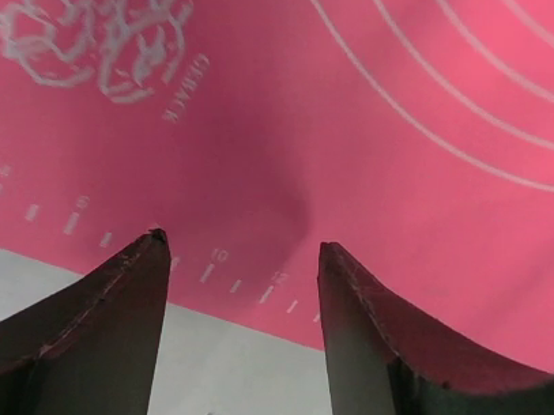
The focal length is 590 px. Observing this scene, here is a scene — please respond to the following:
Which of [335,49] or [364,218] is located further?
[364,218]

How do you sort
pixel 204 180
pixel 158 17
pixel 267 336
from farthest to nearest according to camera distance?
pixel 267 336 > pixel 204 180 > pixel 158 17

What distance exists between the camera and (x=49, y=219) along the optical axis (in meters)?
0.144

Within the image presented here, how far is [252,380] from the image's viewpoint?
18.8cm

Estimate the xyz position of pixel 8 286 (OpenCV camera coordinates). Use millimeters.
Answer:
(-70, 20, 151)

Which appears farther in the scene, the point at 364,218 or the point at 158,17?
the point at 364,218

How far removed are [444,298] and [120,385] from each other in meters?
0.116

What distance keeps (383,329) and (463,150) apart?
8.6 cm

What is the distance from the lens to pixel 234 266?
0.535 ft

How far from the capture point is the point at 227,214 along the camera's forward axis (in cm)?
15.4

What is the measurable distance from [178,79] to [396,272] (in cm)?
8.7

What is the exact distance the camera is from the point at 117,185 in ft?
0.470

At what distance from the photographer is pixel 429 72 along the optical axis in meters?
0.146

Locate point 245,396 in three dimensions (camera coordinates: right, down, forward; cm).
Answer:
(-1.0, 6.1, 19.1)

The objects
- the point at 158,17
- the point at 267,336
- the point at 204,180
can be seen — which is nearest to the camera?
the point at 158,17

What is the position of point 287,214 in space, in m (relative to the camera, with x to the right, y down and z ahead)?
(0.003, 0.002, 0.158)

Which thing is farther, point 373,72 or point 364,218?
point 364,218

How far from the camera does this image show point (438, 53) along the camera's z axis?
5.66 inches

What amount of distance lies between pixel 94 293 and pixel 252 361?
90mm

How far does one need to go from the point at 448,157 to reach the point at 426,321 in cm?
7.7

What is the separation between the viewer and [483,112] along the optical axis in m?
0.155

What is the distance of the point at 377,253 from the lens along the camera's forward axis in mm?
172

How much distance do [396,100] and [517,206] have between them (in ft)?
0.180
